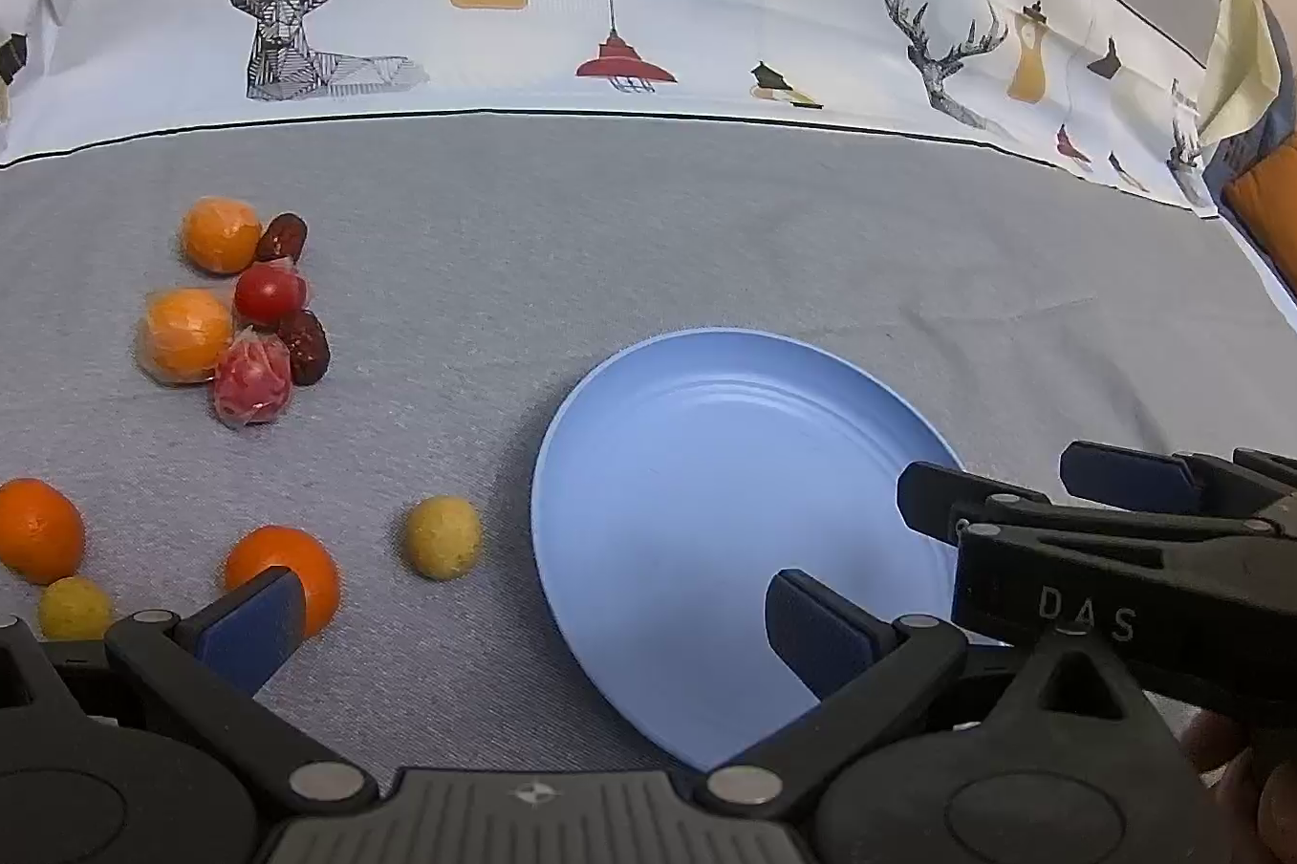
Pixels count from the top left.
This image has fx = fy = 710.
Suppose the orange at (x=274, y=543) and a cup placed at the exact middle of the image trade positions. Which way does the cup travel, right or left?
left
To hide the small yellow fruit at (x=444, y=539), which half of the photo should you cover, the left or right?
left
